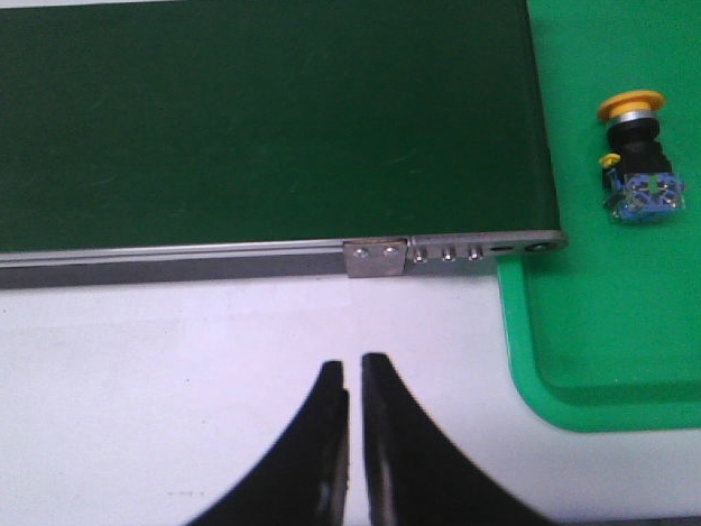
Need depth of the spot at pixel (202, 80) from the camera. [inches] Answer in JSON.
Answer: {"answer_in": 12.1}
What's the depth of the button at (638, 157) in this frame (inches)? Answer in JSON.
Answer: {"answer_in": 12.6}
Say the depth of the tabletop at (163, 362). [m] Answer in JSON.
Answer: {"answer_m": 0.328}
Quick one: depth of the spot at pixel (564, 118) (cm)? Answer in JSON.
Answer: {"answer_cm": 36.1}
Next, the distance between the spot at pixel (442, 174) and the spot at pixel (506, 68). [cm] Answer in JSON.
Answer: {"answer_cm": 7.4}
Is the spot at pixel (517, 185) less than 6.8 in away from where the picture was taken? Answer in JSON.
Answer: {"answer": false}
